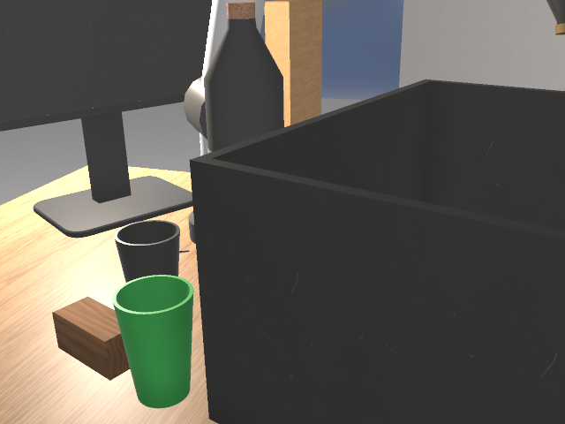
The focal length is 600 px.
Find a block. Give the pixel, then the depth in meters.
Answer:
[92,336], 0.531 meters

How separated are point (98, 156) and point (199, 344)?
17.20 inches

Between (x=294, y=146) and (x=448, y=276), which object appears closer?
(x=448, y=276)

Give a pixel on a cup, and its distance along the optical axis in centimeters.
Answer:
(157,336), 46.7 centimeters

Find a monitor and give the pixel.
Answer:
[59,80]

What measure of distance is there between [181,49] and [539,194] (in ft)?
1.90

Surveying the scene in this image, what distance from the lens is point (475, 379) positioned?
32.7cm

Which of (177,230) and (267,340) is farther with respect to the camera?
(177,230)

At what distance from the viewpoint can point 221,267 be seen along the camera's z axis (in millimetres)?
422

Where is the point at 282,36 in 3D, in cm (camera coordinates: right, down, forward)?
(-0.2, -59.6, 202.6)

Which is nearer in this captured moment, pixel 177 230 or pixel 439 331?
pixel 439 331

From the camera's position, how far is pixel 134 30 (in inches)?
34.84

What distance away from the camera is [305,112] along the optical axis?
2.28 meters

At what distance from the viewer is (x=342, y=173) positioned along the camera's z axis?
565mm

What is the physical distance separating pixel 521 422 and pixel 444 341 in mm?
57

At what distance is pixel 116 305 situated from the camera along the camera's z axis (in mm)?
469

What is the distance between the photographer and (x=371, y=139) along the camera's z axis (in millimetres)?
600

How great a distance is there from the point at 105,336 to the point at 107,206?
0.43 meters

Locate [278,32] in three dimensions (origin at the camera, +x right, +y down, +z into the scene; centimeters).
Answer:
(-1.4, -61.1, 202.5)

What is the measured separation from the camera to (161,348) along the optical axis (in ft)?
1.55
